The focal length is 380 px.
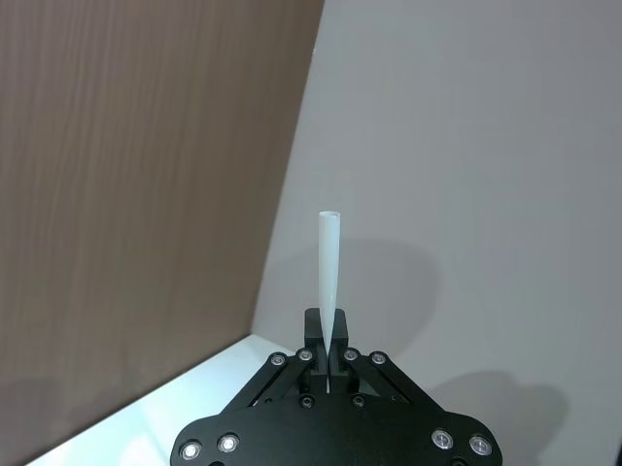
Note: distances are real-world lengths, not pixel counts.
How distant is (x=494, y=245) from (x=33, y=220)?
0.581 metres

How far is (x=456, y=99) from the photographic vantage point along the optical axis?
571mm

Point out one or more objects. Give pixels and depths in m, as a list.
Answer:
- straw (329, 263): 0.164 m

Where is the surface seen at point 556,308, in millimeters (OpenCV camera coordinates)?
(350, 104, 538)

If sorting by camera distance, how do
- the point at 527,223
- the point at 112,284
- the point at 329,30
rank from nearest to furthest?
the point at 112,284 → the point at 527,223 → the point at 329,30

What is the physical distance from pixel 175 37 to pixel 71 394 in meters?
0.458

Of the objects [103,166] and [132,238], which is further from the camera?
[132,238]

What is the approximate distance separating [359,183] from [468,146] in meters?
0.185

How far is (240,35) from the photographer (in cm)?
55.6

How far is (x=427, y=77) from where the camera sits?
588 mm

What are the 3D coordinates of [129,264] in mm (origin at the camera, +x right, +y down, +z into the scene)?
(-236, 39, 498)

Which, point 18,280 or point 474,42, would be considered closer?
point 18,280

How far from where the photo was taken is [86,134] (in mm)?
388

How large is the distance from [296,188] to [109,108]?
0.380 metres

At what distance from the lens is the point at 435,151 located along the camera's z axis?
594 millimetres

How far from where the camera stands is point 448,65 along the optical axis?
57.0 centimetres

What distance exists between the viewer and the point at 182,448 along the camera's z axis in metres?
0.123

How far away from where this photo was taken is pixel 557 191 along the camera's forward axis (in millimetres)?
521
